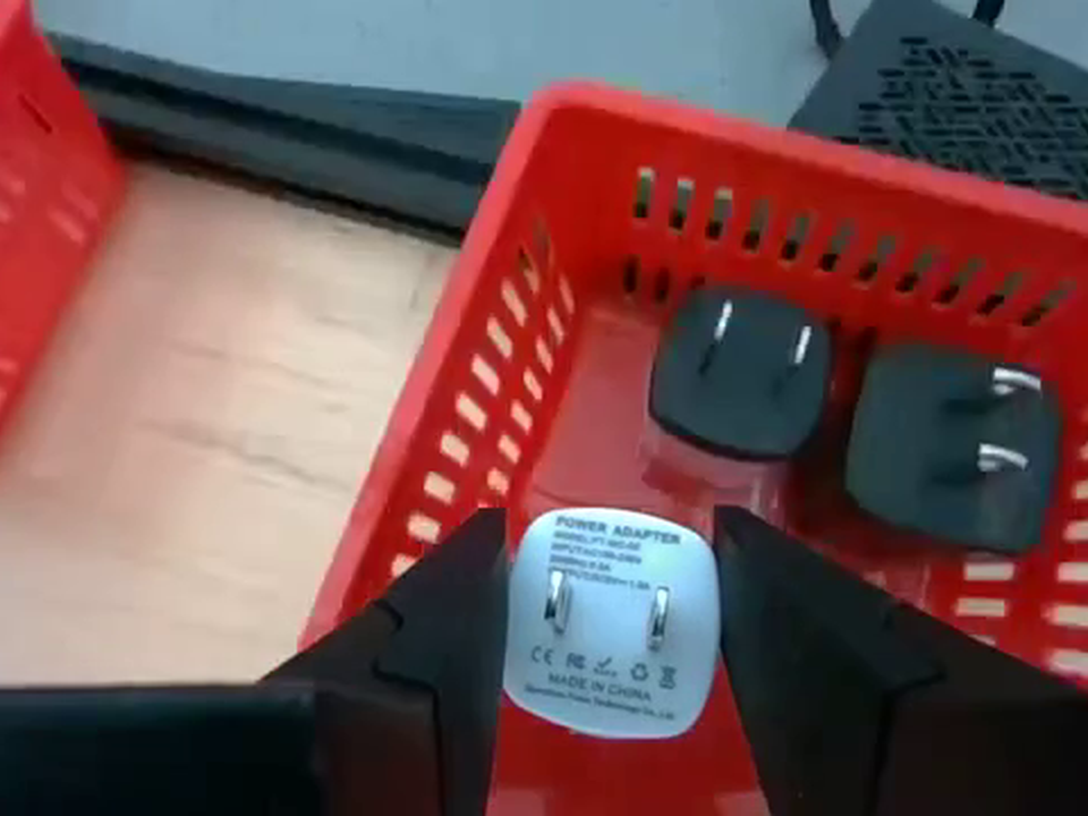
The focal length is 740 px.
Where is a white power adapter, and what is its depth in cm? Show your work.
Location: (606, 617)
Edge pixels: (606, 738), (621, 512)
Size in the image = sqrt((621 - 606)**2 + (738 - 512)**2) = 226 px
Real size ~ 2.8 cm
Distance = focal length * real size / size in the image = 740 * 2.8 / 226 = 9.2 cm
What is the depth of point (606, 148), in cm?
12.3
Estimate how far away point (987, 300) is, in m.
0.124
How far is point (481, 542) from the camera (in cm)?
9.1
